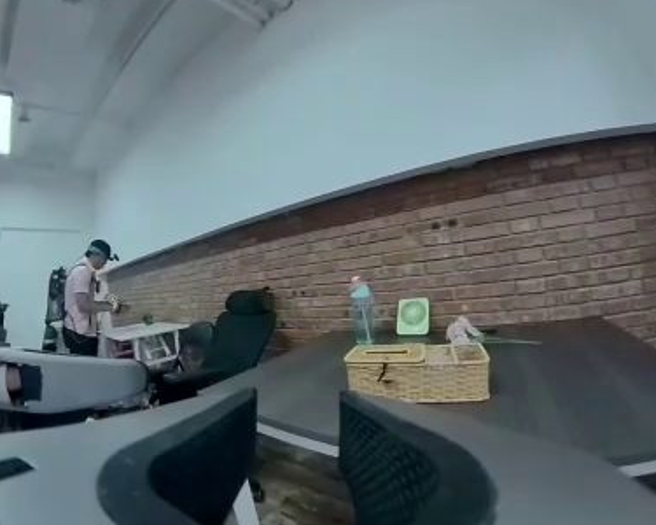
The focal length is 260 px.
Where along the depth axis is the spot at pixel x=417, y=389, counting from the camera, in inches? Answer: 20.6 inches
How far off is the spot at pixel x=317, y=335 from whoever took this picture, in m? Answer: 1.423 meters
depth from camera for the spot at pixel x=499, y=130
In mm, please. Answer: 853 millimeters
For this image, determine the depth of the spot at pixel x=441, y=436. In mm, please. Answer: 66 millimeters
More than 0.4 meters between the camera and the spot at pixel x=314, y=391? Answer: Yep
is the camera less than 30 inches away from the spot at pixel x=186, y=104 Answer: Nope
